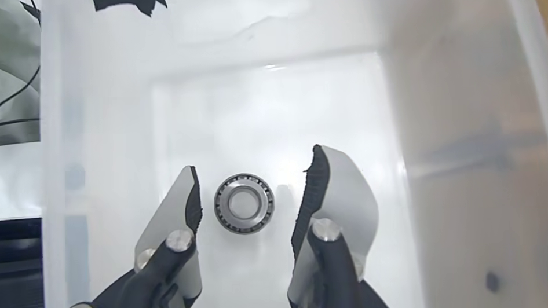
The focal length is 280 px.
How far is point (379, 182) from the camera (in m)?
0.182
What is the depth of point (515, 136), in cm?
10.3
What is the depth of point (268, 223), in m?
0.184
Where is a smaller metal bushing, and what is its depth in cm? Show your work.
Pixel: (244, 200)
Endpoints: (244, 173), (244, 234)
Size in pixels = 234 - 173 = 61 px
Actual size: about 3.8 cm
Distance = focal length * actual size / size in pixels = 280 * 3.8 / 61 = 17.4 cm
